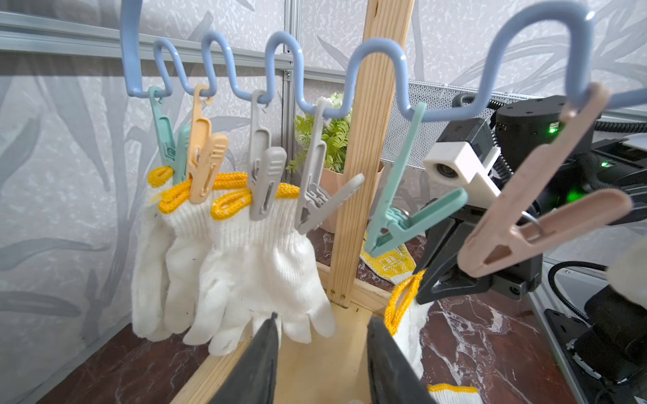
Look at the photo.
> Is a leftward move in the image the correct choice for getting from the glove at 259,275 to the mint-green clip at 392,219?
No
> If you average the pixel positions of the mint-green clip at 392,219 and the glove at 259,275, is the result to the right or left of the mint-green clip at 392,219?
Left
